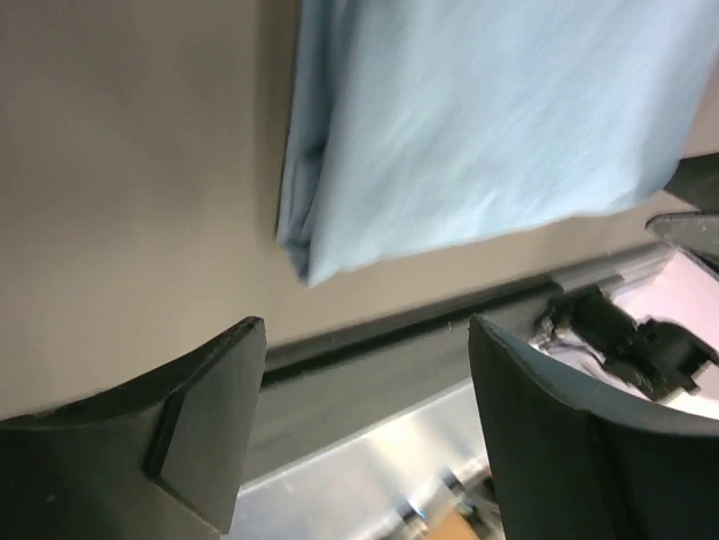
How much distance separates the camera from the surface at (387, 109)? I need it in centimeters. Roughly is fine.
15

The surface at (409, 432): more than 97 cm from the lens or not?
nope

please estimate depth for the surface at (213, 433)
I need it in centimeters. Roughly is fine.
10

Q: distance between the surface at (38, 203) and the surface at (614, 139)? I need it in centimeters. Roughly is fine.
26

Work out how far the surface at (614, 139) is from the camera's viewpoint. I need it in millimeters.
234

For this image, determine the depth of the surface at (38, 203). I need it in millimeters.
139

